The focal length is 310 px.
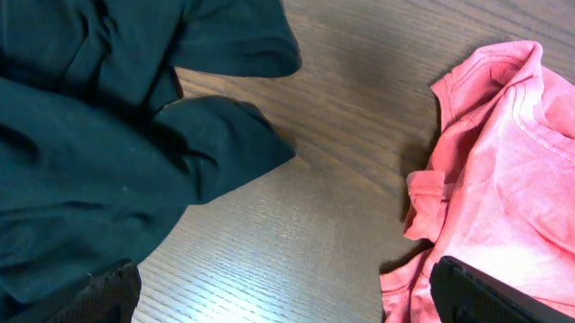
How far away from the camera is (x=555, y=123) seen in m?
0.271

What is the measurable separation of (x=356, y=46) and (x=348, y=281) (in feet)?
0.722

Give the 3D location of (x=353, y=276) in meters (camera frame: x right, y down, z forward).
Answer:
(0.056, 0.099, 0.267)

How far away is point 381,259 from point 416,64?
0.613ft

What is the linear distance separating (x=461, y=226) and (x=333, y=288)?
117 mm

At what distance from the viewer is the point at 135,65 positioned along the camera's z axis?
270mm

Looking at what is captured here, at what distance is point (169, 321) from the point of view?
262 millimetres

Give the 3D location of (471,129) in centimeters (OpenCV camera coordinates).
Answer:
(16.2, -2.8, 27.3)

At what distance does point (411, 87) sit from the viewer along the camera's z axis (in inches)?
11.72

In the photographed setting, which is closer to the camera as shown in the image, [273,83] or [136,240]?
[136,240]

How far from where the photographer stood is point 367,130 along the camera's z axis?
290mm

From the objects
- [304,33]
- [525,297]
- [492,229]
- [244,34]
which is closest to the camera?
[525,297]

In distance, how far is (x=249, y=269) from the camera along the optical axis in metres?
0.269

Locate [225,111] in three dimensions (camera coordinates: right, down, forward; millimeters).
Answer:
(-55, -44, 275)

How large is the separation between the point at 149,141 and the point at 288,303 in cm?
17.7

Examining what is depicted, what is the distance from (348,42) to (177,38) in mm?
162

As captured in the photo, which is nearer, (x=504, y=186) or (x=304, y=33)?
(x=504, y=186)

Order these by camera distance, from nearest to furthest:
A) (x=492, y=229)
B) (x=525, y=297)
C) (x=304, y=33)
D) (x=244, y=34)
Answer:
(x=525, y=297), (x=492, y=229), (x=244, y=34), (x=304, y=33)

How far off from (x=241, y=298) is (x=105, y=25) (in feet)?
0.896

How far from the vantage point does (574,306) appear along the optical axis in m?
0.253

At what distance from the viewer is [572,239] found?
9.86 inches

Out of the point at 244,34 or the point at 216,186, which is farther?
the point at 244,34

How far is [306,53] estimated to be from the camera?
30.6 centimetres
